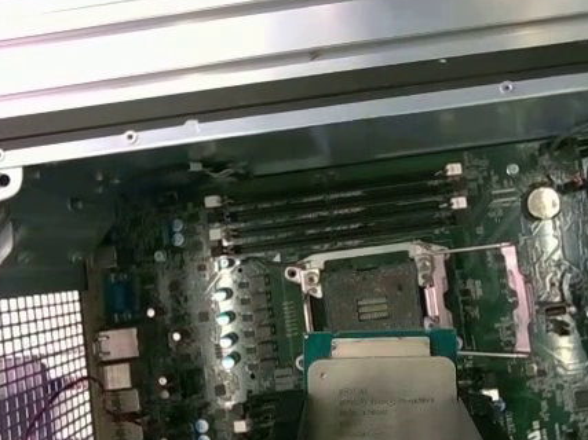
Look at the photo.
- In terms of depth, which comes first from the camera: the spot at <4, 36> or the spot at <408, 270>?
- The spot at <408, 270>.
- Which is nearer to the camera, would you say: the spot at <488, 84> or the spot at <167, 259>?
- The spot at <488, 84>.
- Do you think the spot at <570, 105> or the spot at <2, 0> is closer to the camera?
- The spot at <570, 105>.
